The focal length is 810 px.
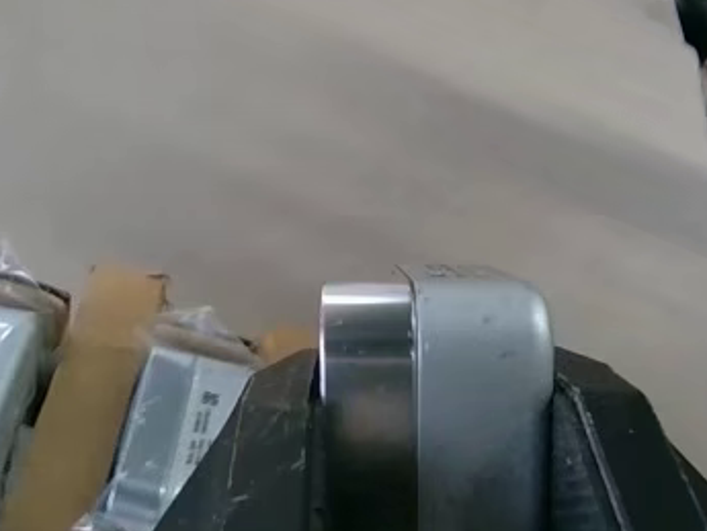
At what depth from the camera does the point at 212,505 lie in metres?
0.064

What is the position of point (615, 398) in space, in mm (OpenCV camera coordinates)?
(24, 12, 72)

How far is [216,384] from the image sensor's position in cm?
16.3

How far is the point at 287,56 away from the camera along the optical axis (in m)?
0.335

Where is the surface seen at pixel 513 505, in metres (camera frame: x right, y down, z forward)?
(0.015, 0.022, 0.074)

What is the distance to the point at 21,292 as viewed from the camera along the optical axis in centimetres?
16.5

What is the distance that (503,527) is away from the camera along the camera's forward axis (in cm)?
7.4

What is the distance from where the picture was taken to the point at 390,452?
7.5 cm

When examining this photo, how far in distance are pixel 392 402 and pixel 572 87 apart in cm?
35.9

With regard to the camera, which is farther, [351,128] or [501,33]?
[501,33]

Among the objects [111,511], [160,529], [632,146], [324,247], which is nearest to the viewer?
[160,529]

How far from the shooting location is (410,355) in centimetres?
7.7

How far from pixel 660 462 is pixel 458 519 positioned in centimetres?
1.9

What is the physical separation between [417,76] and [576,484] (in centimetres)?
30.9

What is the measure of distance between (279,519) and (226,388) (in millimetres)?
103

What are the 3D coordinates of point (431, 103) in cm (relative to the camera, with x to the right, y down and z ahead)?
(3.3, -6.9, 34.9)

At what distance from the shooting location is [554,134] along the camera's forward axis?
367 mm

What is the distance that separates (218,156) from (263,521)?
0.226m

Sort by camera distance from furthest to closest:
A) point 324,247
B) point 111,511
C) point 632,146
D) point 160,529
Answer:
point 632,146 > point 324,247 > point 111,511 > point 160,529

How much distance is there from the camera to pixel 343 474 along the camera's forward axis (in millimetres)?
76

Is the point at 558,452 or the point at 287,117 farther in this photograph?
the point at 287,117

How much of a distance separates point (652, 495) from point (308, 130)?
25.5 centimetres

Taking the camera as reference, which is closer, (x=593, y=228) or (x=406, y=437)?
(x=406, y=437)
